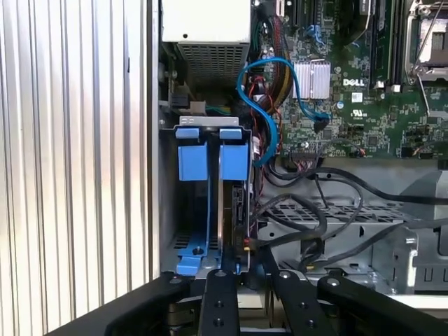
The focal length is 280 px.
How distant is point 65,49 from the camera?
346mm

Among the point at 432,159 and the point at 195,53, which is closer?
the point at 195,53

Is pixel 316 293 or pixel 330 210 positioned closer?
pixel 316 293

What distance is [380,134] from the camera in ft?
1.143

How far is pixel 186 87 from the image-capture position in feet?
0.818

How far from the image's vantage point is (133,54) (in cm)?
35.1

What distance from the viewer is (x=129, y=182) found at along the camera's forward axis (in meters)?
0.359

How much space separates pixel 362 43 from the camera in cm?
33.6

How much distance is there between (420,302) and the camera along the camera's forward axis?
0.207 m

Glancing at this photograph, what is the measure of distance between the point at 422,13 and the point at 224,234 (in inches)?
14.05

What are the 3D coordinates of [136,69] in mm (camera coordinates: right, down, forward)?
(-111, -130, 352)

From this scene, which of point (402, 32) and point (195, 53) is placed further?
point (402, 32)

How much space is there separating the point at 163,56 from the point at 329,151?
9.28 inches

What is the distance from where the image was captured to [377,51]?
1.075 ft

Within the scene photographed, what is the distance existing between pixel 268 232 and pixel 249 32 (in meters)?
0.178

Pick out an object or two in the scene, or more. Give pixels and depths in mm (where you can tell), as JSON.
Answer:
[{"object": "disk", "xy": [235, 164], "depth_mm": 208}, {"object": "blue wire", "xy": [239, 89]}, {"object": "board", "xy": [364, 91], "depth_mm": 342}]

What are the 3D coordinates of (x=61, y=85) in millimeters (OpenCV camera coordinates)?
(-206, -110, 348)

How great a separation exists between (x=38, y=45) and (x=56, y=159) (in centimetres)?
14.4
